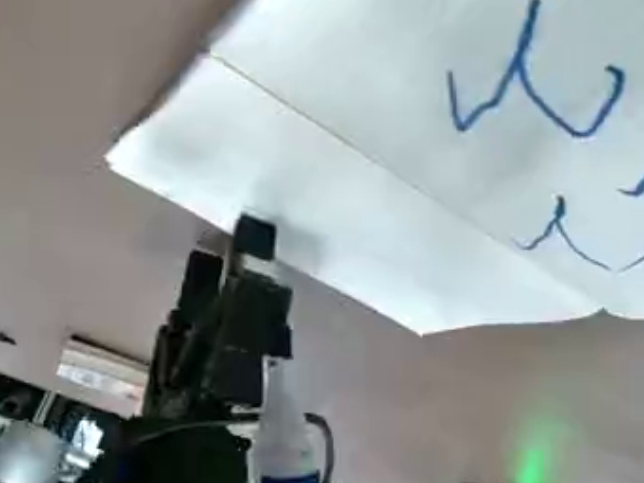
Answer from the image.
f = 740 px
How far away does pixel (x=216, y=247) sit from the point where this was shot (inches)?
Approx. 17.6 in
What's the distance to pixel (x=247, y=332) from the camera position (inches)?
Approx. 13.0 in
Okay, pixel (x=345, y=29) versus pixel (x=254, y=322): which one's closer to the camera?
Pixel (x=345, y=29)
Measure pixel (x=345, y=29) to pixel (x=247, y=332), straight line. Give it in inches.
Approx. 6.1 in
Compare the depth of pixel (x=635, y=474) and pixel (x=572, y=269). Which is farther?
Pixel (x=635, y=474)
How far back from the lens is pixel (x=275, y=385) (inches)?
Approx. 5.7 in
